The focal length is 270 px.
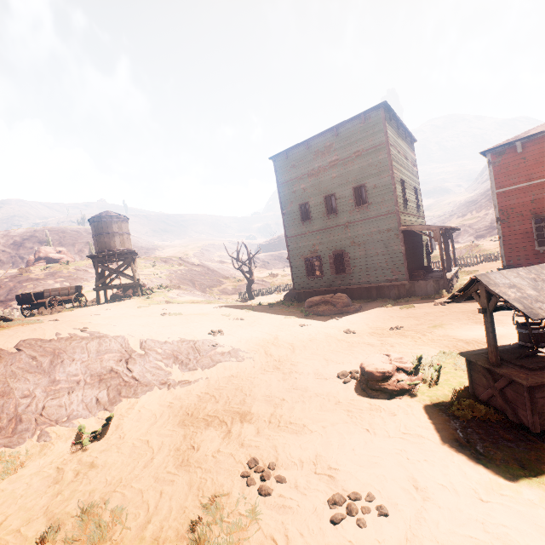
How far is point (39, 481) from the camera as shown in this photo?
15.6ft

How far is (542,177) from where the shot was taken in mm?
12641

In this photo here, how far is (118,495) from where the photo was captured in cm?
414

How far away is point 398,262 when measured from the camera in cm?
1589

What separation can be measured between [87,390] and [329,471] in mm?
6428

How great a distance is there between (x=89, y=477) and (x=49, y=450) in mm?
1821

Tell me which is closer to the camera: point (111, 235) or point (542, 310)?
point (542, 310)

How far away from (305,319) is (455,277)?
10.7 meters

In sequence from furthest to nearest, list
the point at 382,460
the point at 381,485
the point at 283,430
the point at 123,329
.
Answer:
the point at 123,329
the point at 283,430
the point at 382,460
the point at 381,485

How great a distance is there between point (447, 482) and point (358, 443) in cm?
129

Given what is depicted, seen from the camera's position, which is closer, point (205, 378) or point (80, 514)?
point (80, 514)

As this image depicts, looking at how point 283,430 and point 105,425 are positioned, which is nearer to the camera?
point 283,430

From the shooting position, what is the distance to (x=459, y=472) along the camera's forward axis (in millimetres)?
3580

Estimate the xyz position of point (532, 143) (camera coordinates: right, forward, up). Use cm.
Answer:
(1214, 1272, 602)

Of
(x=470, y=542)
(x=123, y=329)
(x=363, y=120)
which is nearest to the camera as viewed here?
(x=470, y=542)

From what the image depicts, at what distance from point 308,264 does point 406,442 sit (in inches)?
625

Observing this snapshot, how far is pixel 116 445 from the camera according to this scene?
548cm

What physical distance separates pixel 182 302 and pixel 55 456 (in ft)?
51.1

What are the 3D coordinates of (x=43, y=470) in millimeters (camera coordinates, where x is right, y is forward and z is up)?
(-4247, 5043, -3664)

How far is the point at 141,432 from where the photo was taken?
582 cm

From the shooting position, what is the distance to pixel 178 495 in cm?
395

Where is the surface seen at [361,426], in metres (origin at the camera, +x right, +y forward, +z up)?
(1.58, 4.84, -2.73)

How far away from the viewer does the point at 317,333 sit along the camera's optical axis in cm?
1095
